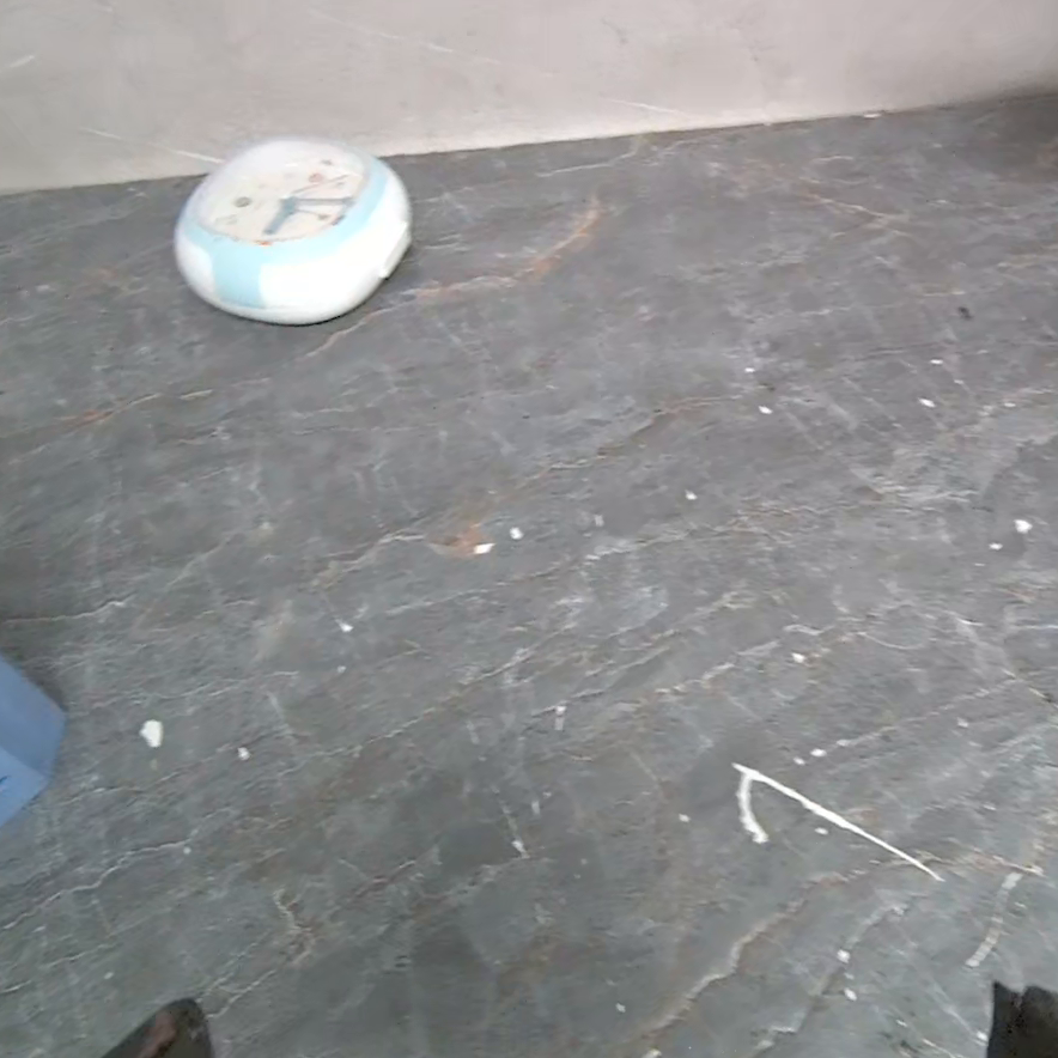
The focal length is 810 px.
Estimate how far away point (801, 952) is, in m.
0.240
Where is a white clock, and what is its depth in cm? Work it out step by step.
Position in the image: (292, 227)
Opposite edges: (180, 212), (406, 249)
Apparent size = sqrt((406 - 180)^2 + (249 - 212)^2) = 229 px
True size ≈ 10.2 cm
Distance = focal length * true size / apparent size = 810 * 10.2 / 229 = 36.1 cm
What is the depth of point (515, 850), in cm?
25.6
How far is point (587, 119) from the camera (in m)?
0.492
